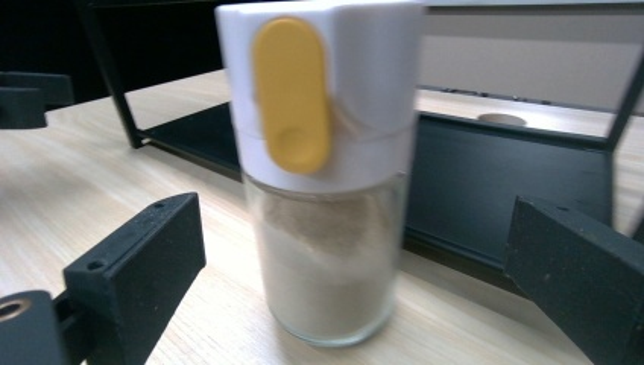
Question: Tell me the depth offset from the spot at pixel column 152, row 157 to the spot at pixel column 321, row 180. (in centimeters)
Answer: approximately -24.4 centimetres

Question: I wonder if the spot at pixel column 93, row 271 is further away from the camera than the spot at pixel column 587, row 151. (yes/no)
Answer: no

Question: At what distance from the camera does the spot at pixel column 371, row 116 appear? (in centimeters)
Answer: approximately 11.8 centimetres

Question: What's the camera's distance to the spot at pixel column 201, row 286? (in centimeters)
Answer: approximately 20.1 centimetres

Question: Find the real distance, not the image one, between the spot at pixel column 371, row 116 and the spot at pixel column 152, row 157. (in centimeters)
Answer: approximately 32.6 centimetres

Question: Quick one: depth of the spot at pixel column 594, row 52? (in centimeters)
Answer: approximately 111.9 centimetres

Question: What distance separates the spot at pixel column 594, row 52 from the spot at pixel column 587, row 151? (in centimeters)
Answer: approximately 111.5 centimetres

